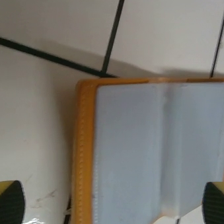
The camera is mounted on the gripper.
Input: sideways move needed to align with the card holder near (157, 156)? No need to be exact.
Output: right 3 centimetres
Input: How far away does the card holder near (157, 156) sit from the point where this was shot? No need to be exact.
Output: 18 centimetres
